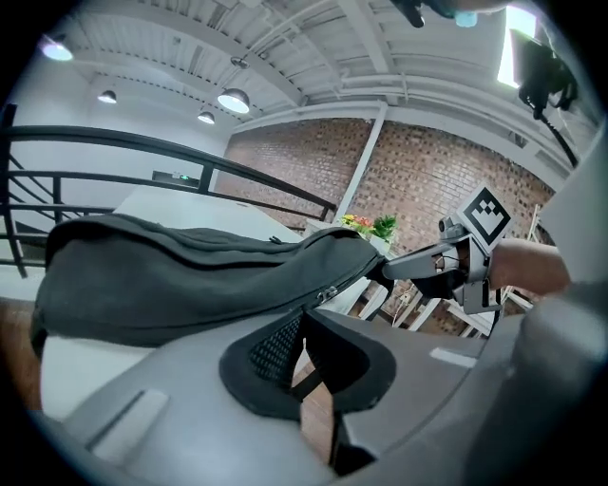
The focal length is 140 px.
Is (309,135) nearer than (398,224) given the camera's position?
No

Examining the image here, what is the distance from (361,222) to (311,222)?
42.0cm

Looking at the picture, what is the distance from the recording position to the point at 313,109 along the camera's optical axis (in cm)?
205.0

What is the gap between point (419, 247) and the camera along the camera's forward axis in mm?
1304

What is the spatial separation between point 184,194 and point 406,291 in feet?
6.743

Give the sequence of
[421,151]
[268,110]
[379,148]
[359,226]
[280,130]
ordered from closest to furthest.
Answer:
[359,226] < [421,151] < [379,148] < [280,130] < [268,110]

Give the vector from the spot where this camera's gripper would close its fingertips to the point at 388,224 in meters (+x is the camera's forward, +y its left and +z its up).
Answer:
(0.811, -0.587, 0.165)

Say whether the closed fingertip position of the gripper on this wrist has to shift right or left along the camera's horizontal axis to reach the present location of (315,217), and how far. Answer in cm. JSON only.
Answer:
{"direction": "right", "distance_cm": 14.9}

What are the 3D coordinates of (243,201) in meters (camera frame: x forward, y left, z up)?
(1.007, 0.446, 0.289)

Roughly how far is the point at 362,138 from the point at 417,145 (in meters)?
0.750

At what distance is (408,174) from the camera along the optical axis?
4.466 ft

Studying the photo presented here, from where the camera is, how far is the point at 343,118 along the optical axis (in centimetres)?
185.2

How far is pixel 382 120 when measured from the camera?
1361 millimetres

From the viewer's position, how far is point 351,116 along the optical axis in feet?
5.787

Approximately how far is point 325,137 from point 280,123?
154.5cm

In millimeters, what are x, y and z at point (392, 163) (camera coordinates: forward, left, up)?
(1461, -1089, 936)

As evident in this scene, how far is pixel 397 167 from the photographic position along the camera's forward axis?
143.0 cm

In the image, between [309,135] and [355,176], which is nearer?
[355,176]

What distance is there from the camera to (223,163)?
757 millimetres

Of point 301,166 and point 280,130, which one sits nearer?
point 301,166

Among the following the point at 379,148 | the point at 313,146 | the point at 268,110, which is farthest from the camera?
the point at 268,110

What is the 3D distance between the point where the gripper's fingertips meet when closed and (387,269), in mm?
147

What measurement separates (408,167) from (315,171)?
1340 millimetres

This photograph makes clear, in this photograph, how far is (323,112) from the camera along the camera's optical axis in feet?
6.720

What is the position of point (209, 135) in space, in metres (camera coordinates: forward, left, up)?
(4.073, 3.510, 3.940)

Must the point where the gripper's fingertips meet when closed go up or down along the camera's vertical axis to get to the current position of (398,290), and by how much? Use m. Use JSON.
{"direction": "down", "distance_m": 0.527}

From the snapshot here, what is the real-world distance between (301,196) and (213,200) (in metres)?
0.925
